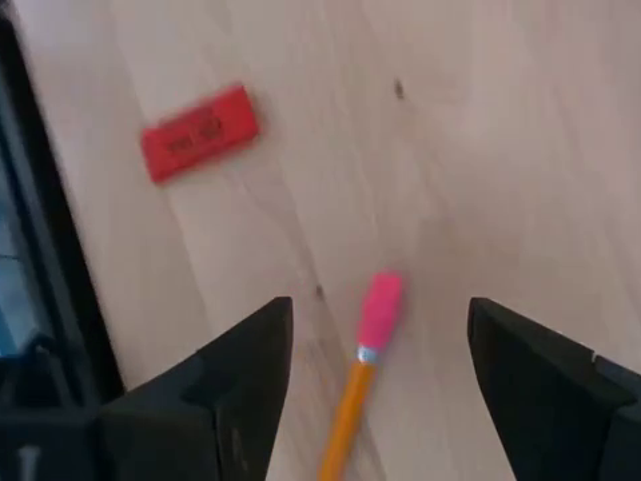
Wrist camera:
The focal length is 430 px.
**Say the depth of the point at x=86, y=30.**
18.9 centimetres

**Depth estimate for the point at x=235, y=369, please.**
6.8 centimetres

**The point at x=536, y=299 nearer to the lens than the point at x=219, y=24? Return a boolean.**
true

**Checking: how far is the point at x=111, y=301 from my camera right now?**
18.8 centimetres

**How far is the point at x=565, y=225 from where the picture was taken?**
13.4 centimetres

**What's the camera's distance to the point at x=494, y=247?**
14.1 centimetres

